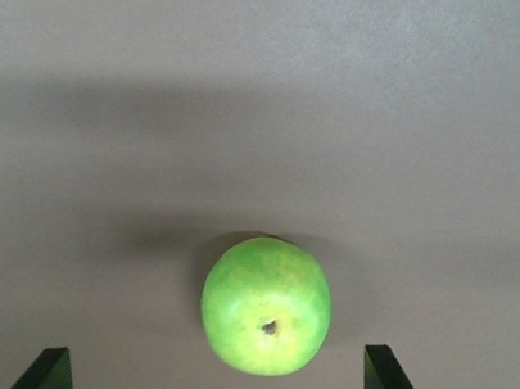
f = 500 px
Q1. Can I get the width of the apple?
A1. 2.9 in

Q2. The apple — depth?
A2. 10.7 in

